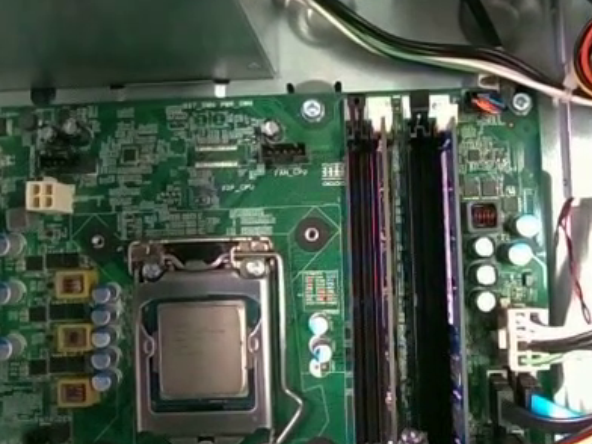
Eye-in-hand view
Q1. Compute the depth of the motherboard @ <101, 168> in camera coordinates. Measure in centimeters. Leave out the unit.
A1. 21.9

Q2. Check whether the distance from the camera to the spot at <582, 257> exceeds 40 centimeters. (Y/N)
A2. N

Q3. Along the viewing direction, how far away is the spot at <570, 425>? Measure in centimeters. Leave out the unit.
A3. 15.3

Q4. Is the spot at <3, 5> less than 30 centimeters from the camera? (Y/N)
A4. Y

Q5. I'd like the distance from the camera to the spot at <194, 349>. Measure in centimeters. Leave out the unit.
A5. 20.4

